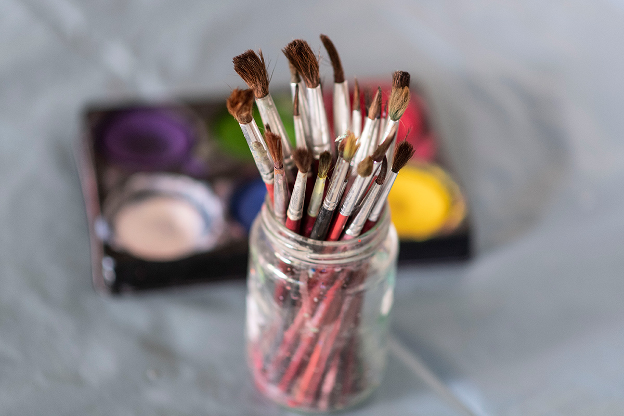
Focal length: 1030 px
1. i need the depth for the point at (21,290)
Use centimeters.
62.8 centimeters.
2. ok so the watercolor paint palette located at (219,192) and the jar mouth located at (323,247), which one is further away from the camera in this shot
The watercolor paint palette.
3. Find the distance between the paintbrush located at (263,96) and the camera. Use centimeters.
That's 47.6 centimeters.
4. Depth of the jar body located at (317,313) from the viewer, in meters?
About 0.511 meters.
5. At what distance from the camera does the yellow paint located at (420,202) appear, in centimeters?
About 69.7 centimeters.
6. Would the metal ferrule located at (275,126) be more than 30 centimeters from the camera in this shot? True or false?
True
